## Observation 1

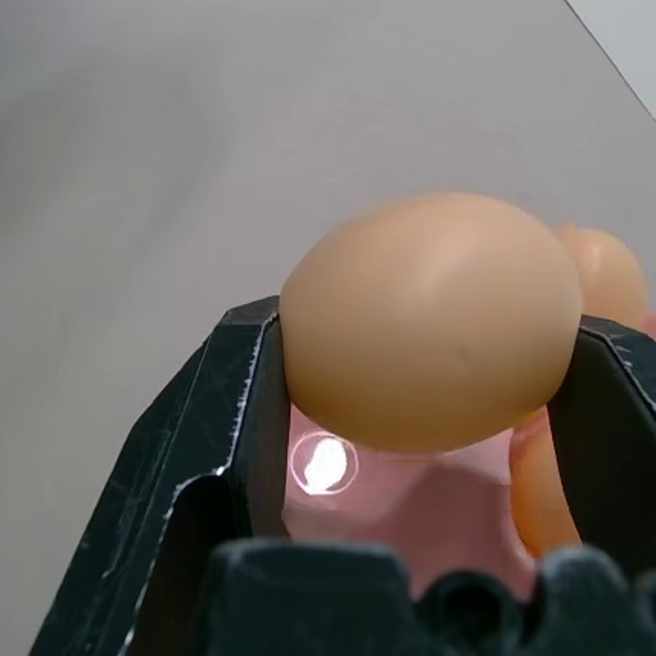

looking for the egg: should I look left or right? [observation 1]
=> Right
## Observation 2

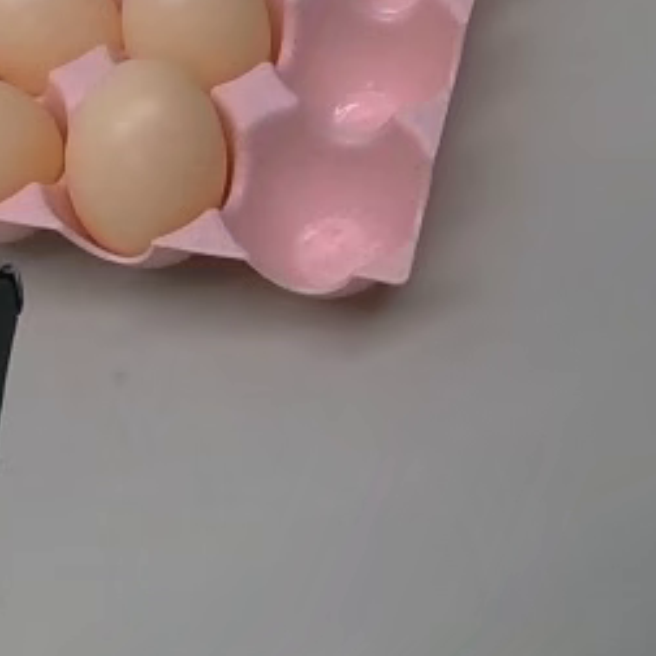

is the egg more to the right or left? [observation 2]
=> Left
